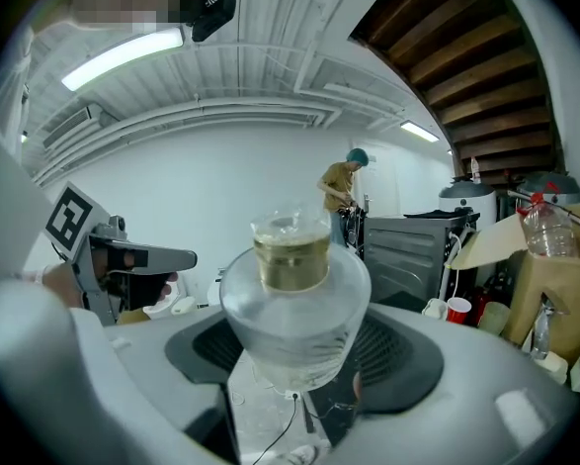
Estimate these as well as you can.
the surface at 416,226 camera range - 54cm
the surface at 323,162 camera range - 214cm
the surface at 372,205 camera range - 244cm
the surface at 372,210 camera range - 245cm
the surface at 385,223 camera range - 72cm
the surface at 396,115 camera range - 167cm
